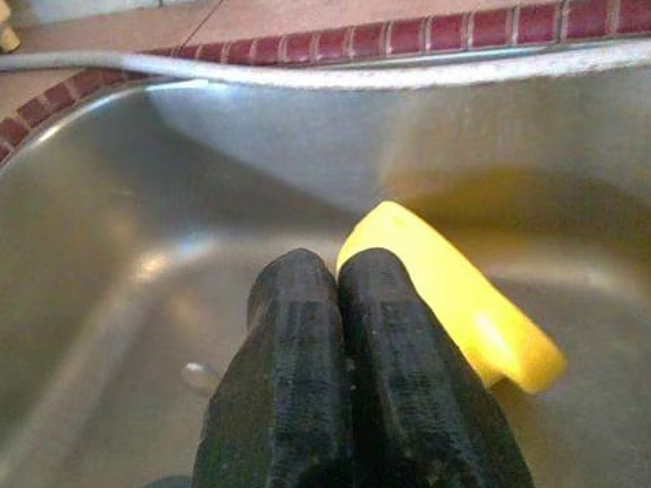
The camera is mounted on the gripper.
Along the camera's viewing axis, point 409,354 is 6.8 centimetres out.
Of point 104,129 and point 479,131, the one farther from the camera is point 104,129.
Seen from the camera, point 188,168 lies at a depth of 35.7 centimetres.
The depth at point 517,11 is 24.9 centimetres.
The depth offset of point 10,209 relative to point 486,111 is 6.1 centimetres.
